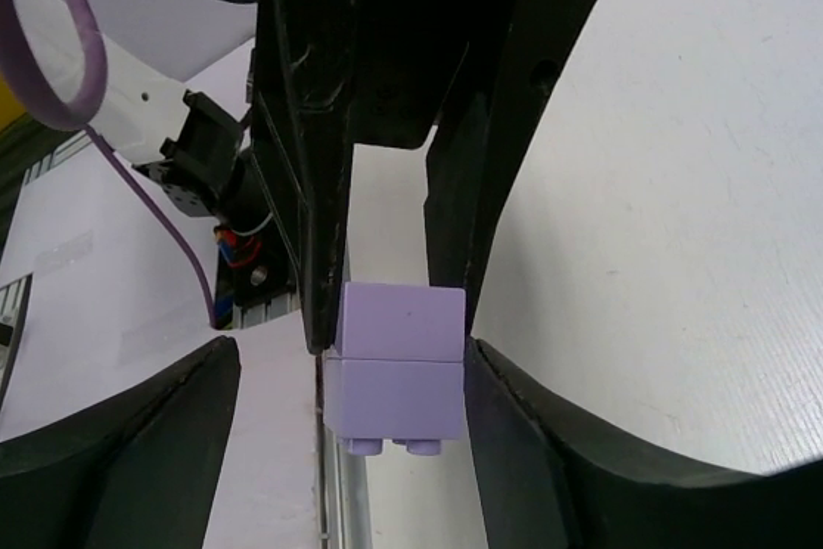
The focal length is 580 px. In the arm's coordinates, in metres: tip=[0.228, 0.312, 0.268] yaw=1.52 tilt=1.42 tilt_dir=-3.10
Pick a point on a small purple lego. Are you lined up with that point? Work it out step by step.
Small purple lego: pixel (393, 374)
Going straight down, the gripper lands at: (350, 350)
Error right in the picture ≈ 0.010 m
Error up in the picture ≈ -0.007 m
Picture right, in the arm's axes = (cos(yaw), sin(yaw)) = (cos(1.52), sin(1.52)) = (0.051, 0.999)
Picture up, in the arm's axes = (-sin(yaw), cos(yaw)) = (-0.999, 0.051)
Move = error right × picture right + error up × picture up = 0.010 × (0.051, 0.999) + (-0.007) × (-0.999, 0.051) = (0.008, 0.010) m
Goal = tip + move = (0.228, 0.312) + (0.008, 0.010) = (0.236, 0.322) m
Length of the move = √(0.008² + 0.010²) = 0.013 m
Lined up (within 0.02 m)? 0.013 < 0.02, so yes
